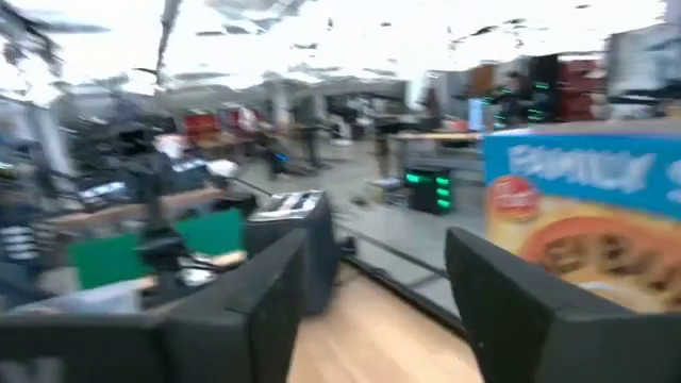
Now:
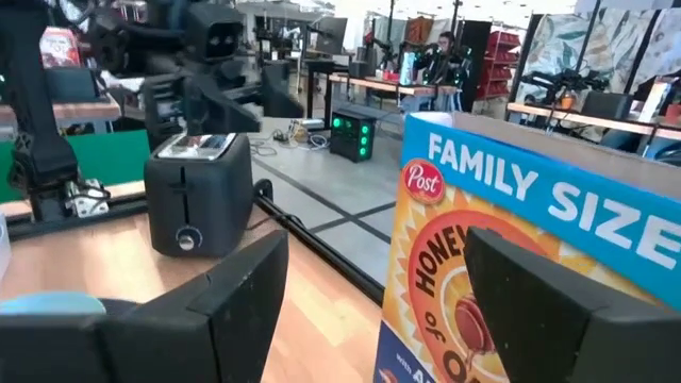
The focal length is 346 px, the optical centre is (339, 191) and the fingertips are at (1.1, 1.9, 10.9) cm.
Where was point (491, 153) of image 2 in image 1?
[591, 147]
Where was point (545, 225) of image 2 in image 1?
[672, 214]
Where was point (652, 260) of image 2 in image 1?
out of view
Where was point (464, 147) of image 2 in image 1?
[555, 150]
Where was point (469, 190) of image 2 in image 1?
[570, 195]
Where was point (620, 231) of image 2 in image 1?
out of view
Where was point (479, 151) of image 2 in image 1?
[575, 149]
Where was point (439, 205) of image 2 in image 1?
[536, 220]
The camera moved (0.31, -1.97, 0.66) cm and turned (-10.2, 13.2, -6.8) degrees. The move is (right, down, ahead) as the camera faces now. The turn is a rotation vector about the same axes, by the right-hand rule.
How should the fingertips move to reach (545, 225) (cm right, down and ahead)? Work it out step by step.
In image 1: (672, 214)
Lens distortion: small
With the camera's turn undone = (672, 214) rotated by (10.2, -13.2, 6.8) degrees = (543, 182)
Shift in y = 182 - 225 = -43 px
Pixels from centre = 182 - 191 = -9 px
Depth = (focal length · move down - pixels from centre · move ahead) / shift = (346 · (-1.97) - (-9) · 0.66) / (-43) = (-681.62 - (-5.94)) / (-43) = -675.68 / (-43) = 15.7 cm
Right of the camera ≈ 9.5 cm
Down from the camera ≈ 1.6 cm
Offset = (right, down, depth) - fingertips = (9.5, 1.6, 15.7) - (1.1, 1.9, 10.9) = (8.4, -0.3, 4.8) cm
Would the fingertips close on that exact spot? no
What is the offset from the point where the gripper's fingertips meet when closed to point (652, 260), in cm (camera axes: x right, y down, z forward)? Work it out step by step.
In image 1: out of view, so can't triangulate
Depth ≈ 13.1 cm
Right of the camera = (x - centre x) · depth / focal length = (652 - 339) · 13.1 / 346 = 11.9 cm
Down from the camera = (y - centre y) · depth / focal length = (260 - 191) · 13.1 / 346 = 2.6 cm
Offset = (right, down, depth) - fingertips = (11.9, 2.6, 13.1) - (1.1, 1.9, 10.9) = (10.8, 0.7, 2.2) cm
Would the fingertips close on that exact spot? no
